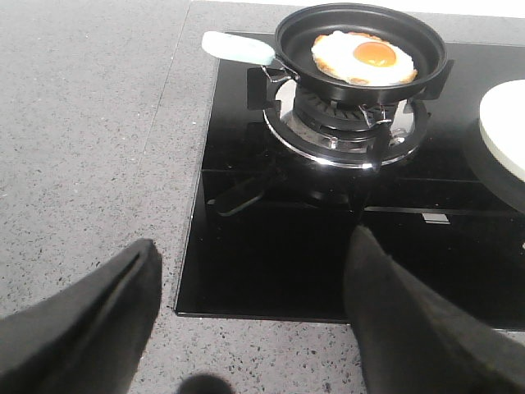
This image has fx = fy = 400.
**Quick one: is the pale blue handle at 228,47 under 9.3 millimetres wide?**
no

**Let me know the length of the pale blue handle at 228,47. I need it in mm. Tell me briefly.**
Measured along its longest side, the pale blue handle at 228,47 is about 63 millimetres.

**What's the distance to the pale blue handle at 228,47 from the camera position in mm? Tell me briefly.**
In camera coordinates, the pale blue handle at 228,47 has a depth of 327 millimetres.

